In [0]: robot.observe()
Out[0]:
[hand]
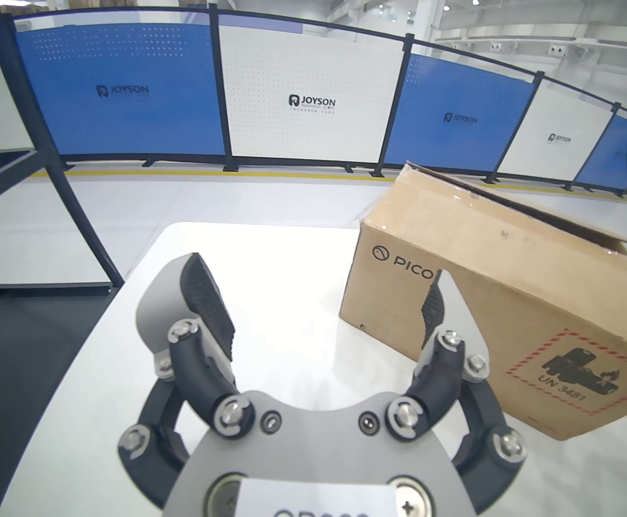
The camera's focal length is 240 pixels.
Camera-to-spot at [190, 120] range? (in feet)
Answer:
6 feet
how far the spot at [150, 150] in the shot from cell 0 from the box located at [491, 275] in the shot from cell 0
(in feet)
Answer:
8 feet
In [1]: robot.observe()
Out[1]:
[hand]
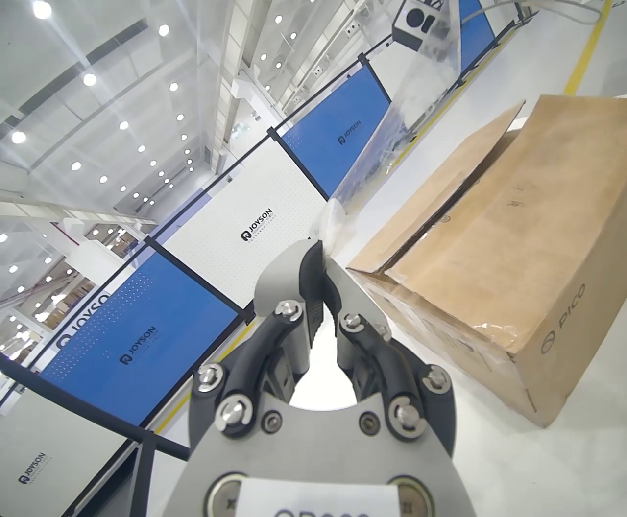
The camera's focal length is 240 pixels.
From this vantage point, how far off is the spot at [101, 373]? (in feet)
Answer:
6 feet
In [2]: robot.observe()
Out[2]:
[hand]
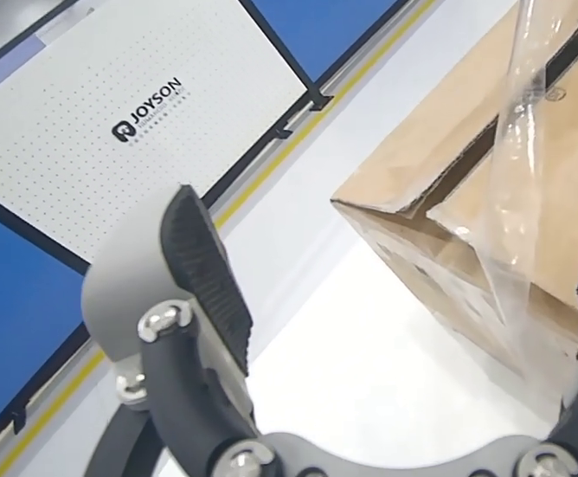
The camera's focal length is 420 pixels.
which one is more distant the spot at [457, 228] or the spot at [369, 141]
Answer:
The spot at [369, 141]
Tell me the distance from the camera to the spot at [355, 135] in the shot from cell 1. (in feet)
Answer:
8 feet
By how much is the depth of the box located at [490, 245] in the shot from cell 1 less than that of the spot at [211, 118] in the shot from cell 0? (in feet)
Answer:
5 feet
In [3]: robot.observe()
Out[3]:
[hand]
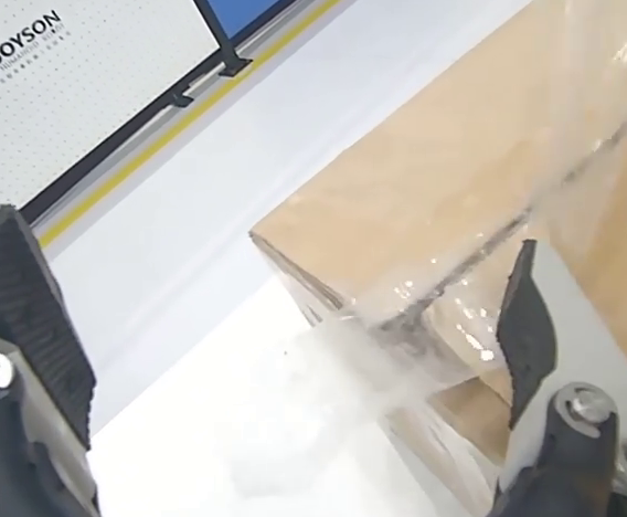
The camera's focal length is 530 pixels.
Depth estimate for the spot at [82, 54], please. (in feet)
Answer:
6 feet
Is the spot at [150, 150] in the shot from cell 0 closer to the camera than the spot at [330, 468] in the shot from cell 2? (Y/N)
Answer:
N
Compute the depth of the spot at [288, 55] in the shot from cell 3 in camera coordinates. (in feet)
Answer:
7 feet
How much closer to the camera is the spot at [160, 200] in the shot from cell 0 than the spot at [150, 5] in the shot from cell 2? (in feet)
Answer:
1 foot
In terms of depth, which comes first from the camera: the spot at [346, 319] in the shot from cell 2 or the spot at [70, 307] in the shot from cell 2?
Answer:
The spot at [346, 319] in the shot from cell 2
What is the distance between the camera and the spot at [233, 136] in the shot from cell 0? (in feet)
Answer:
6 feet
